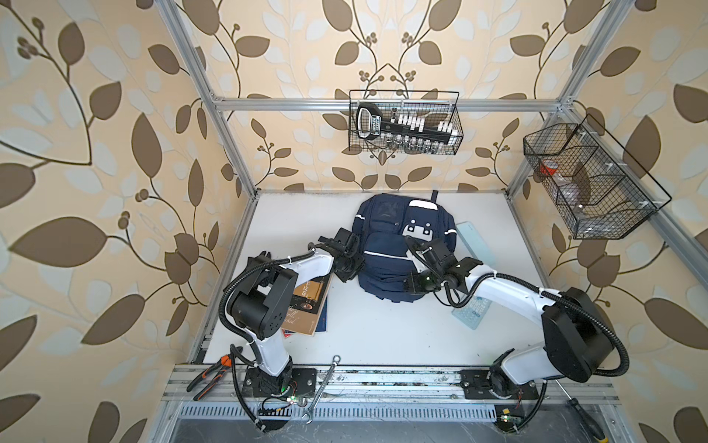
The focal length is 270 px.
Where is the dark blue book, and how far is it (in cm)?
(322, 321), 85.1 cm
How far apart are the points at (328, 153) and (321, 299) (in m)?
0.580
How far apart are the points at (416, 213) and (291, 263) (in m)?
0.650
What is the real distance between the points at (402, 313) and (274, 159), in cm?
79.1
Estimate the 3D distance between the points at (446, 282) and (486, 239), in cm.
51.5
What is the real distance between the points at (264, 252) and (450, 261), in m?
0.681
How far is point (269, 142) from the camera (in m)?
1.081
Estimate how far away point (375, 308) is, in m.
0.902
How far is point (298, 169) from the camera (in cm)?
118.4
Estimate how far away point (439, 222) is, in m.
1.054
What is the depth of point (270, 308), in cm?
48.2
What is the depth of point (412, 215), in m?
1.082
